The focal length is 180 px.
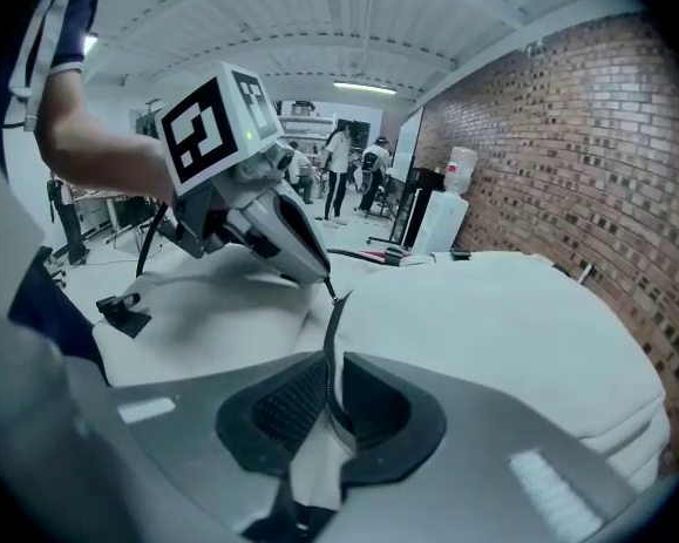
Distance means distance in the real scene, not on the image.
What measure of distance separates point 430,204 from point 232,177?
1.92 m

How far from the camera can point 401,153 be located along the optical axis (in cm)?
210.1

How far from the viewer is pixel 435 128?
212.0cm

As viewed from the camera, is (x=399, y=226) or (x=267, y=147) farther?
(x=399, y=226)

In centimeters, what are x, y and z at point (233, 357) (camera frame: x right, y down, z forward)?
(-7.8, 6.4, 11.4)

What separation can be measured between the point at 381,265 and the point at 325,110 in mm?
4953

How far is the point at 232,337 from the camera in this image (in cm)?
12.5

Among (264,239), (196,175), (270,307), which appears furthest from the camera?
(270,307)

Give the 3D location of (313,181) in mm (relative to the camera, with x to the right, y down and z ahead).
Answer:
(-545, -1915, 3481)

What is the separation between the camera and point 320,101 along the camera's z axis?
3189mm

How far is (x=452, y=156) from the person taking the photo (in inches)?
51.40

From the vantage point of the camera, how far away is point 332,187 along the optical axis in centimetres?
262.3

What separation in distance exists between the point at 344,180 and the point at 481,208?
6.420 feet

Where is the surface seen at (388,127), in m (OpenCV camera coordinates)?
(1.202, -3.482, 3.484)

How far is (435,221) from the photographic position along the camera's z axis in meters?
1.52

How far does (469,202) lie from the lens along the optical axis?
148.8 centimetres

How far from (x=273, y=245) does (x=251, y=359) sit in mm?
93

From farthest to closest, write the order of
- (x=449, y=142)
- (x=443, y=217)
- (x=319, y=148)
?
(x=319, y=148) > (x=449, y=142) > (x=443, y=217)

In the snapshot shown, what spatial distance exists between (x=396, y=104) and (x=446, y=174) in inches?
124.59

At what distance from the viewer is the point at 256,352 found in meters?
0.12

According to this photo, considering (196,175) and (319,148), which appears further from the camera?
(319,148)

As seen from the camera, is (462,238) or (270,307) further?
(462,238)

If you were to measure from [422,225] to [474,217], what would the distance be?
53.5 centimetres
